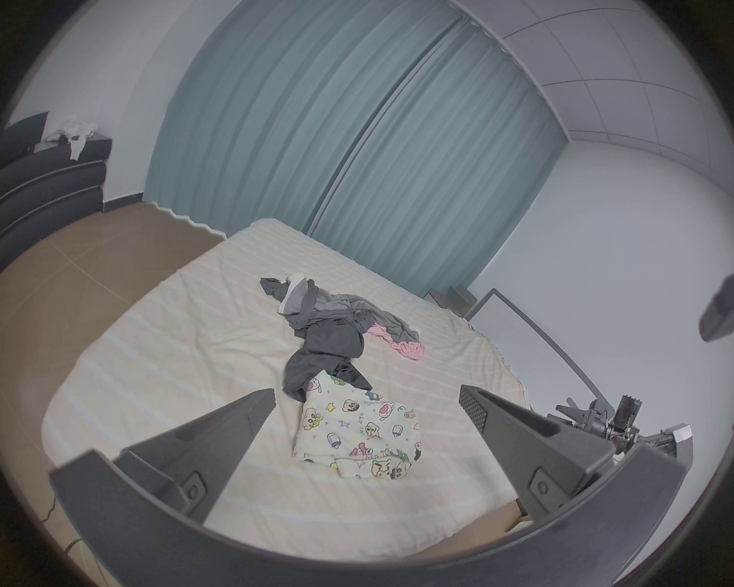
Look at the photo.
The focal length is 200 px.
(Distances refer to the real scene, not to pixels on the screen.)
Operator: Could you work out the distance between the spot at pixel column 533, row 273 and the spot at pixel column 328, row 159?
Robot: The distance is about 194 centimetres.
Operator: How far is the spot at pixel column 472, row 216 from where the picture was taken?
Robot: Around 164 centimetres.
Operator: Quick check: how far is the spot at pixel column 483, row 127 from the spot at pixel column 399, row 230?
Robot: ~121 centimetres
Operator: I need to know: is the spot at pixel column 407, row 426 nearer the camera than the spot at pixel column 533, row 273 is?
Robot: Yes.
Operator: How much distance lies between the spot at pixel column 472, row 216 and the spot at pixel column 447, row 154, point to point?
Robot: Approximately 61 centimetres.
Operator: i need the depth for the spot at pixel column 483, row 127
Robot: 121 centimetres from the camera.
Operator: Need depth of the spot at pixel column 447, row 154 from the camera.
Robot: It's 133 centimetres away.
